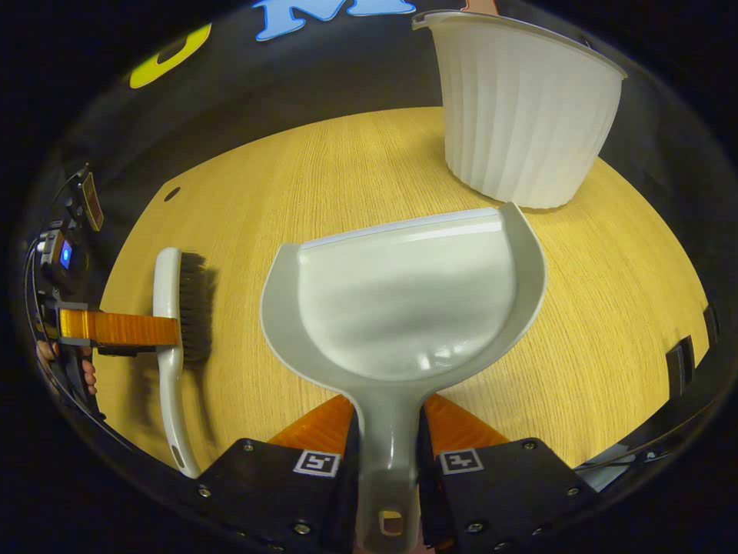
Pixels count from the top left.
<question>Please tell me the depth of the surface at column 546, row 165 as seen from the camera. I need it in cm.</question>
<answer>about 15.3 centimetres</answer>
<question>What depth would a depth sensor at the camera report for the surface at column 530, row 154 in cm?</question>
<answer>about 15.1 centimetres</answer>
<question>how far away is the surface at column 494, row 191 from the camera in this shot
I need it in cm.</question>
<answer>about 21.4 centimetres</answer>
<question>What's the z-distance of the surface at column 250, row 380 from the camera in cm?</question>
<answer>about 17.7 centimetres</answer>
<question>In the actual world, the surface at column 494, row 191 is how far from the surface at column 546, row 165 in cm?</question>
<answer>about 6.8 centimetres</answer>
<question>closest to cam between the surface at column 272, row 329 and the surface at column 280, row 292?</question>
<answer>the surface at column 272, row 329</answer>
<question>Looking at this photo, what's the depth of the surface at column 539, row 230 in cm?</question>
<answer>about 20.0 centimetres</answer>
